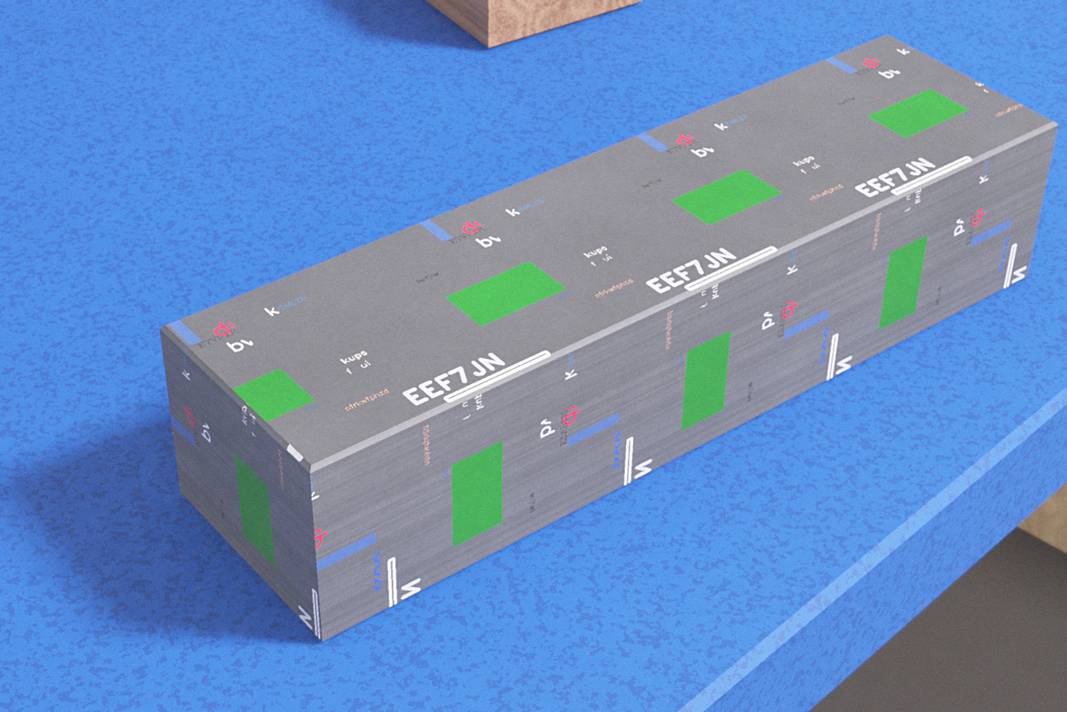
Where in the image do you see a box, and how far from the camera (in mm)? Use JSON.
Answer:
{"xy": [593, 323], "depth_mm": 337}

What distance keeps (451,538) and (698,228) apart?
0.076 m

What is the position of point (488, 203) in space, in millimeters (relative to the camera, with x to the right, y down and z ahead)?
(-8, -29, 367)

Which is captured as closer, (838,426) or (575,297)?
(575,297)

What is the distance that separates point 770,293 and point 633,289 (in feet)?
0.100

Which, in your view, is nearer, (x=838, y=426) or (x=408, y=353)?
(x=408, y=353)

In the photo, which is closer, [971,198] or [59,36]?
[971,198]

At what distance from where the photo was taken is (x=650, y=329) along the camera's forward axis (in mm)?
343

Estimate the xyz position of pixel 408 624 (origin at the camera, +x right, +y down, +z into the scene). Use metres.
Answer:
(-0.022, 0.046, 0.333)

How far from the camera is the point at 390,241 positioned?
14.03 inches

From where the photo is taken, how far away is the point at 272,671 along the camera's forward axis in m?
0.324

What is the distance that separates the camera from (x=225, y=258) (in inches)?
16.55

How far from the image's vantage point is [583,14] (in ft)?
1.666

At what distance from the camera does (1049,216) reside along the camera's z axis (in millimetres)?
438

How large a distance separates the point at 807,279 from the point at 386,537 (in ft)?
0.320

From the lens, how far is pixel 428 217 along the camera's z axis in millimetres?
435

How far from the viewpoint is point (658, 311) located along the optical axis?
0.342 m

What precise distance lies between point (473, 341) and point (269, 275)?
0.096m
